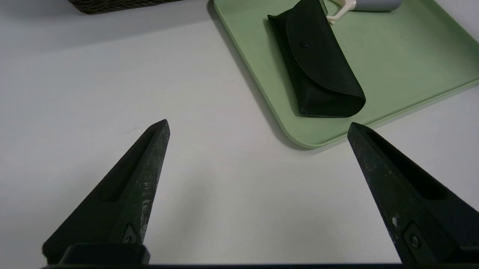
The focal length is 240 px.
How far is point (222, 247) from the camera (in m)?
0.213
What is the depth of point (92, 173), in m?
0.223
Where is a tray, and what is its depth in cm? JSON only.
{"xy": [411, 63], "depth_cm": 35.2}
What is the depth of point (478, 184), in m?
0.282
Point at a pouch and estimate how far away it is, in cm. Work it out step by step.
Position in the image: (318, 63)
Edges: (288, 75), (341, 51)
Size in pixels = √((341 - 288)² + (75 - 51)²) = 58 px
True size ≈ 6.8 cm
Distance from the camera = focal length × true size / size in pixels = 240 × 6.8 / 58 = 28.1 cm
